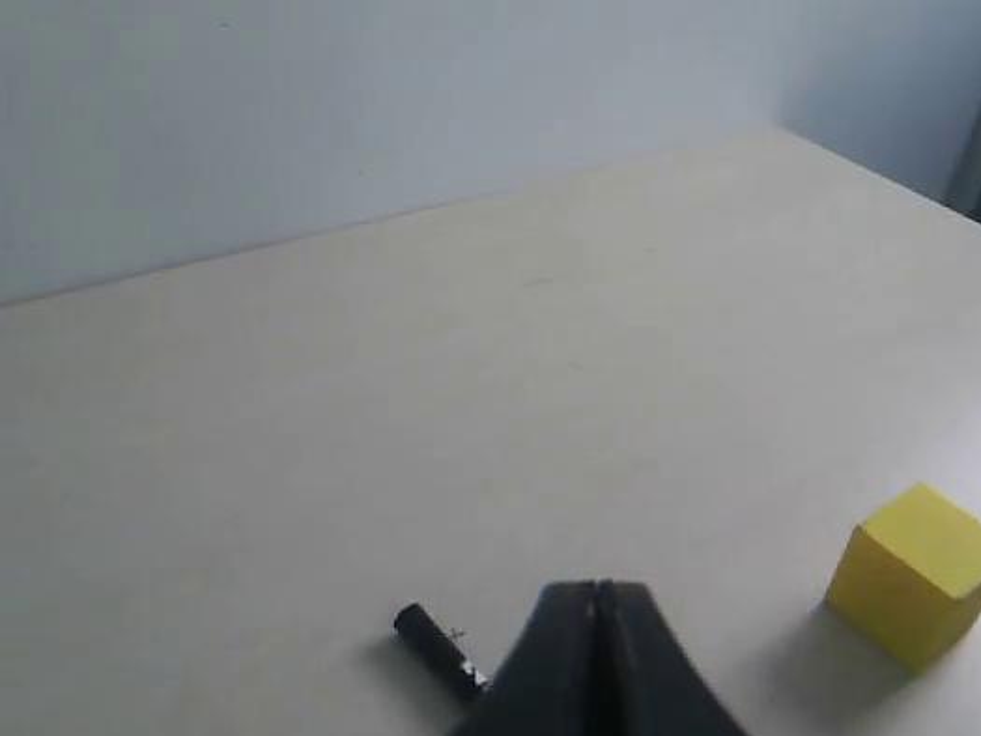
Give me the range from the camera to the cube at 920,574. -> 44.6 centimeters
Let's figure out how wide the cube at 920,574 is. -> 7.4 centimeters
